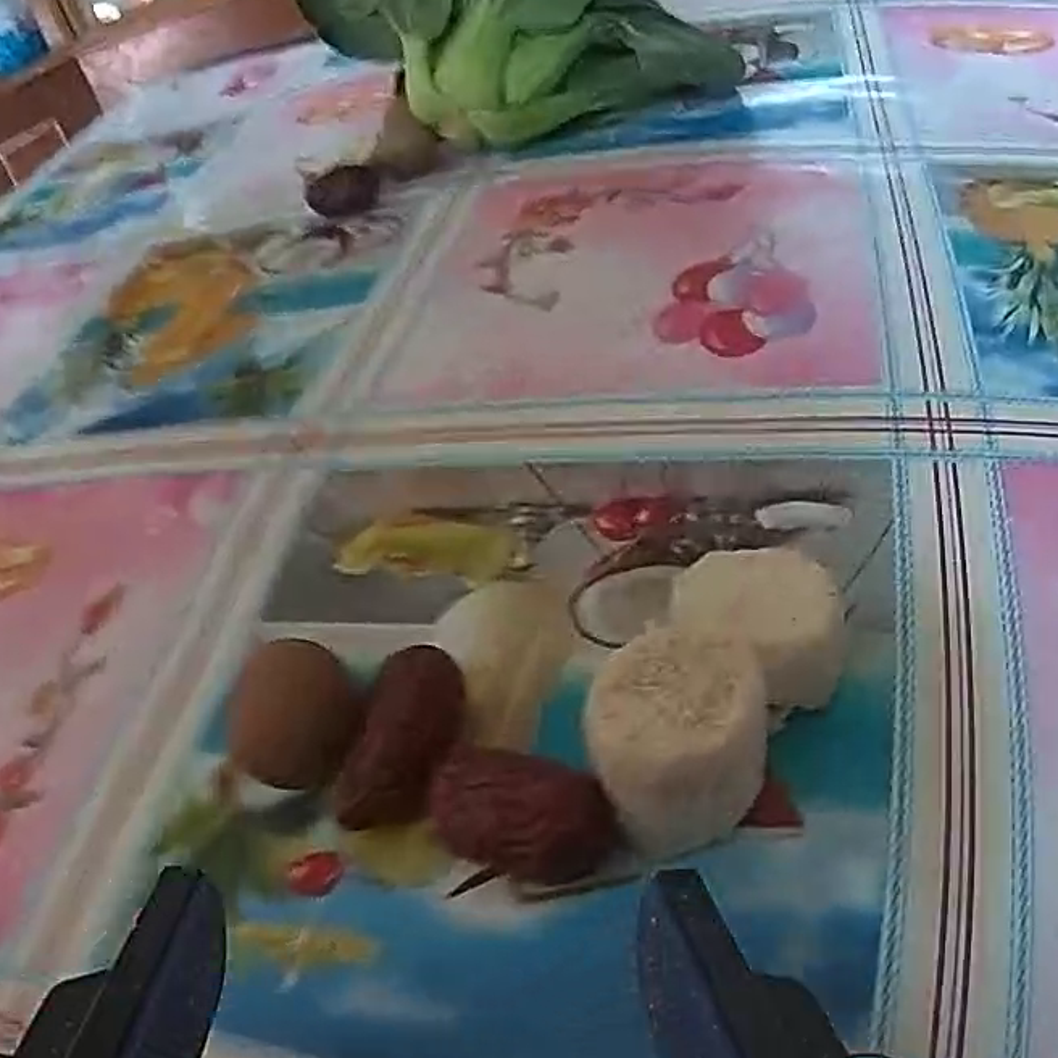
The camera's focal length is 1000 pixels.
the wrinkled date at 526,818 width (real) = 0.6 inches
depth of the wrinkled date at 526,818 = 5.1 inches
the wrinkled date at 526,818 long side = 1.0 inches
